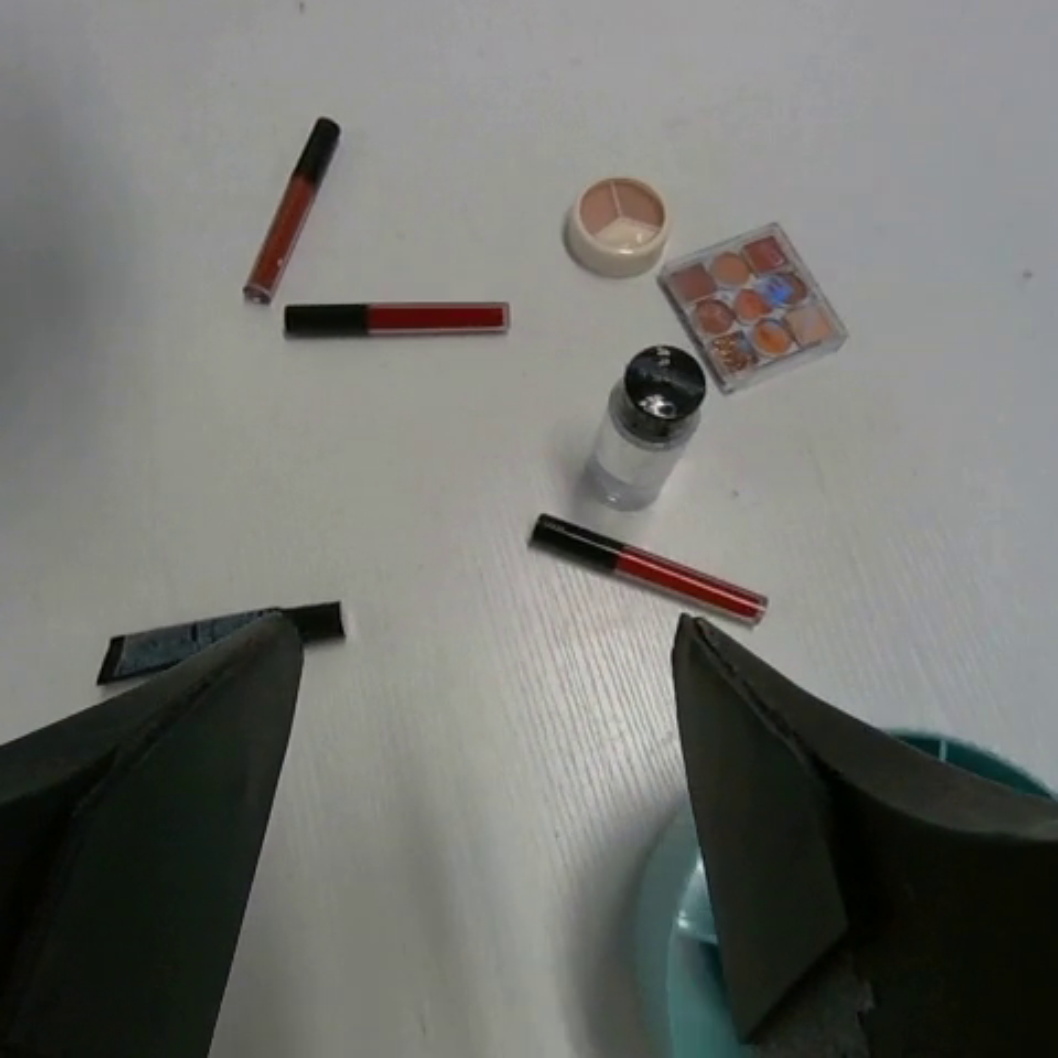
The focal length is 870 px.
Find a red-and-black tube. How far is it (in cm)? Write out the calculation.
Position in the image: (552, 534)
Edge pixels: (534, 527), (763, 612)
Apparent size = √((763 - 534)² + (612 - 527)²) = 244 px
Real size ≈ 10.4 cm
Depth = focal length × real size / apparent size = 870 × 10.4 / 244 = 37.1 cm
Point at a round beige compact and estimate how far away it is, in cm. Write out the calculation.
Position in the image: (616, 232)
Edge pixels: (567, 227), (668, 227)
Apparent size = 668 - 567 = 101 px
Real size ≈ 4.9 cm
Depth = focal length × real size / apparent size = 870 × 4.9 / 101 = 42.2 cm
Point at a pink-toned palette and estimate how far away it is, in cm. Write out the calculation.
Position in the image: (757, 314)
Edge pixels: (717, 245), (786, 363)
Apparent size = √((786 - 717)² + (363 - 245)²) = 137 px
Real size ≈ 6.9 cm
Depth = focal length × real size / apparent size = 870 × 6.9 / 137 = 43.8 cm
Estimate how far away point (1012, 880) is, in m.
0.05
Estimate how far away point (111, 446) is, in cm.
38.4
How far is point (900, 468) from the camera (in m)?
0.40
